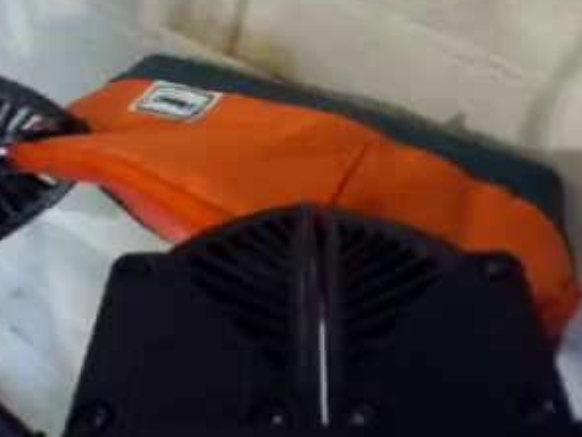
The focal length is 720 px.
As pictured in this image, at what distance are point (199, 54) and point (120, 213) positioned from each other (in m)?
0.105

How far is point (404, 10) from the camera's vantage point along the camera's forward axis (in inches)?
10.94

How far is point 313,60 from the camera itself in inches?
12.02

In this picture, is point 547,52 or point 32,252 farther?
point 32,252

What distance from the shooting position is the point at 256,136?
0.782 feet

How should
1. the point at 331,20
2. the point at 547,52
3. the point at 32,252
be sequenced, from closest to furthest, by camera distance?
the point at 547,52
the point at 331,20
the point at 32,252

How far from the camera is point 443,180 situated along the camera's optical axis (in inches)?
9.04

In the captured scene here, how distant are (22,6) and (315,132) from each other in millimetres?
240

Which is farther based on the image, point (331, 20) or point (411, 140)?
point (331, 20)

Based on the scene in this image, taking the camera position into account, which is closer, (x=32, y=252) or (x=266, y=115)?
(x=266, y=115)

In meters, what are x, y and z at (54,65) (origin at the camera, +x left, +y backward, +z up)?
(0.131, -0.395, 0.084)

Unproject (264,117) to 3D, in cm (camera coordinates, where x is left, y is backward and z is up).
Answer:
(0.9, -25.8, 3.7)

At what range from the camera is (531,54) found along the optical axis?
0.256 meters

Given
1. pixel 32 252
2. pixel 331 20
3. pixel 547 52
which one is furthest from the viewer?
pixel 32 252

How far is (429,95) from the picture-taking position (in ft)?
0.921

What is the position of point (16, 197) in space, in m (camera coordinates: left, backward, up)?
(0.108, -0.288, 0.009)

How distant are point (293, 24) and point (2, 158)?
13.1 cm

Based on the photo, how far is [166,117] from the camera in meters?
0.288

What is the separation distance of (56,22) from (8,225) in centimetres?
14.7

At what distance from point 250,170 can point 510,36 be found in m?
0.111

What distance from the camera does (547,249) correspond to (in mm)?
222

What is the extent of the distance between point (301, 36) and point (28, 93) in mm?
114

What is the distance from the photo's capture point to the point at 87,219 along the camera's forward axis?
1.341ft
